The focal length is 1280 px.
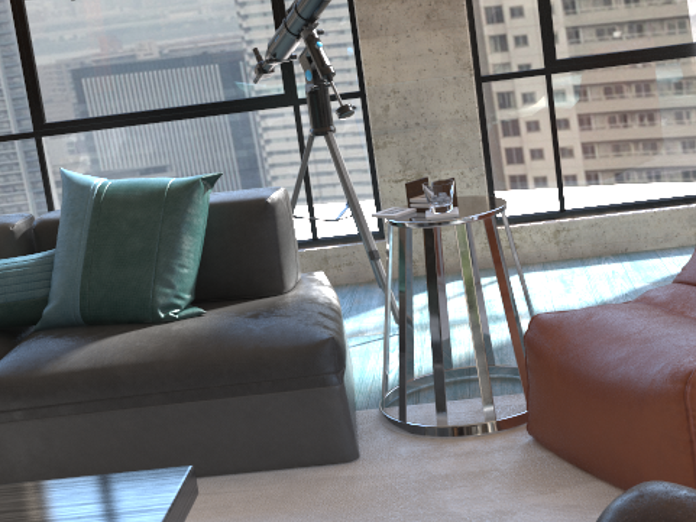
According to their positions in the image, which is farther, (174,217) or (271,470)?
(174,217)

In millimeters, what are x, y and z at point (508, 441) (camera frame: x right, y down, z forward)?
(442, 496, 3530)

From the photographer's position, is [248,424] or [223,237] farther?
[223,237]

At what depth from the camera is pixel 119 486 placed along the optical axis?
2744 mm

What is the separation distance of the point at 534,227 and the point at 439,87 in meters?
0.73

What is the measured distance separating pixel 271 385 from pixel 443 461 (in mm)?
510

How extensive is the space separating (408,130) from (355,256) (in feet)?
1.97

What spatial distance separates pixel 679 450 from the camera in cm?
289

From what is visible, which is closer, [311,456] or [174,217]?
[311,456]

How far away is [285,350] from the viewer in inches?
139

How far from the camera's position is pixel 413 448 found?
11.7ft

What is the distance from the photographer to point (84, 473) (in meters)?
3.61

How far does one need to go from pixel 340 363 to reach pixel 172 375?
46cm

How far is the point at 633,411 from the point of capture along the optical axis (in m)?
3.00

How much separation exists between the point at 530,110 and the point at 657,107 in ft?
1.77

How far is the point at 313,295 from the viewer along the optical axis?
13.1ft

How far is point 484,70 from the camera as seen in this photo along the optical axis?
5.44 m

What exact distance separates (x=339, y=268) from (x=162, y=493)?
9.84 ft

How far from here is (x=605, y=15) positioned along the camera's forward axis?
534cm

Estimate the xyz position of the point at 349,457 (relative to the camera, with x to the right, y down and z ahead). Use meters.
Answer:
(0.01, 0.54, 3.54)

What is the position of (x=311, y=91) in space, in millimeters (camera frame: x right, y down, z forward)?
(-135, -637, 4808)

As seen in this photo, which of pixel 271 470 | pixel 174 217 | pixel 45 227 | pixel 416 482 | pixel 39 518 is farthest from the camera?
pixel 45 227

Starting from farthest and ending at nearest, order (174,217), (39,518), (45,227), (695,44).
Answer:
(695,44) > (45,227) > (174,217) > (39,518)
